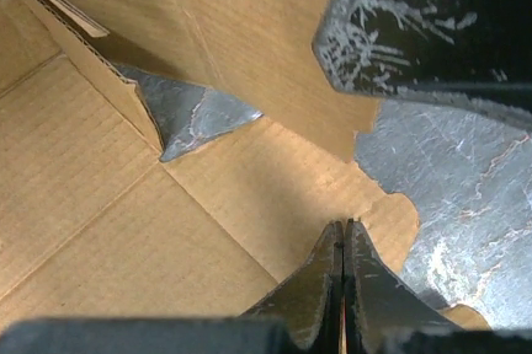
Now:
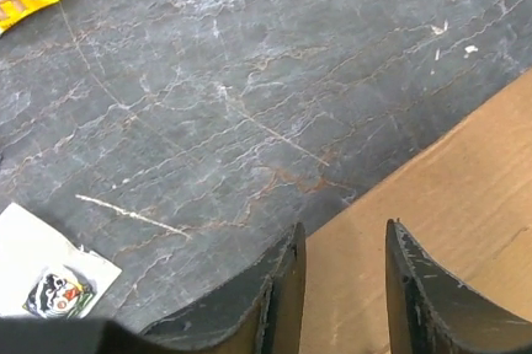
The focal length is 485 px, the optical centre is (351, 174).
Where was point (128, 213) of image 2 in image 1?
out of view
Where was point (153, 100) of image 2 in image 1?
out of view
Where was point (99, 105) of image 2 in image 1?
out of view
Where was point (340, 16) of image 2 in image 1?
out of view
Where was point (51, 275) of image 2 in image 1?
out of view
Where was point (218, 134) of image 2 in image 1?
out of view
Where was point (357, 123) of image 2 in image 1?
out of view
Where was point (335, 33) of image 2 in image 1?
out of view
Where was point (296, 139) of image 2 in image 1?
out of view
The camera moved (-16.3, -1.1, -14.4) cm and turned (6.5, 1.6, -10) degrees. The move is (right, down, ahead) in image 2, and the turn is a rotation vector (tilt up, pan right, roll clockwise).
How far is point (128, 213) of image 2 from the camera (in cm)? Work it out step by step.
Same point in image 1: out of view, so can't triangulate
Estimated depth ≈ 27.2 cm
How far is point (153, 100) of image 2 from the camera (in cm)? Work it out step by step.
Same point in image 1: out of view, so can't triangulate
Estimated depth ≈ 28.8 cm
